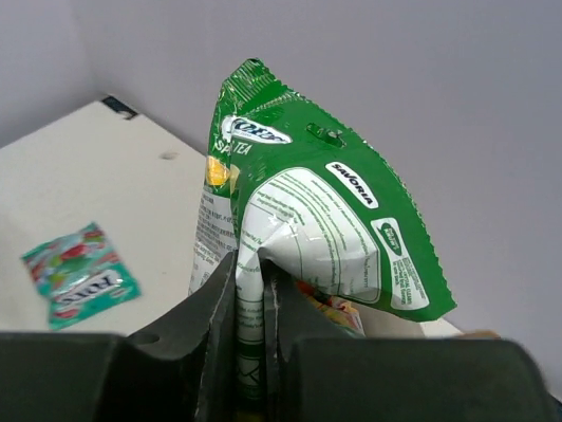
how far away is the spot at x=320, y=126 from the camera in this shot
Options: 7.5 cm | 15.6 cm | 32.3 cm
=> 15.6 cm
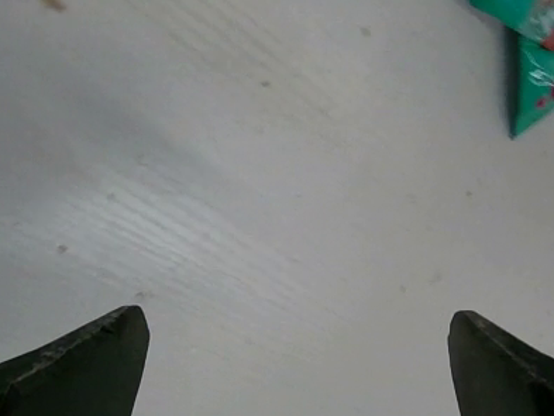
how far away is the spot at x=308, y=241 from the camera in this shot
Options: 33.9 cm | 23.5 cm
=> 23.5 cm
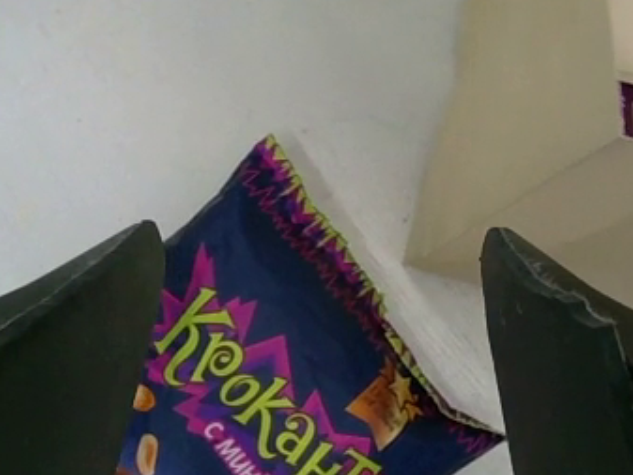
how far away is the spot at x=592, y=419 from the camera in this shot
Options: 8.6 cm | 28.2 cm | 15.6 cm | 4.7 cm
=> 8.6 cm
